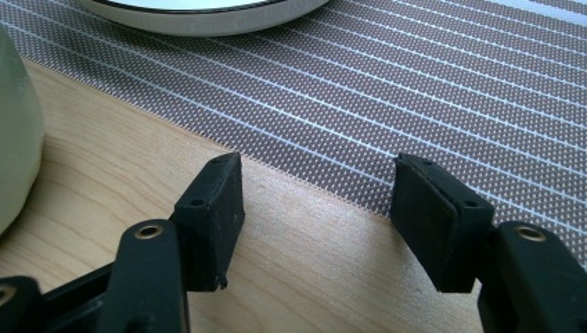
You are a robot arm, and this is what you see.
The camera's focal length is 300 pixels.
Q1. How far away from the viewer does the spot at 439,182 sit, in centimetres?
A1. It's about 7.5 centimetres away.

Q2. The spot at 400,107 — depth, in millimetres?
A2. Roughly 132 millimetres from the viewpoint.

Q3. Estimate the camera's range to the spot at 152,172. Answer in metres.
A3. Depth: 0.115 metres.

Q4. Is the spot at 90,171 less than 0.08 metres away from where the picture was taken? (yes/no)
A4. no

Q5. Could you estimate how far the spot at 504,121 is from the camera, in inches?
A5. Roughly 5.1 inches from the viewpoint.

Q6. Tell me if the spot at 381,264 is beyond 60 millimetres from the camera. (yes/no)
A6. yes

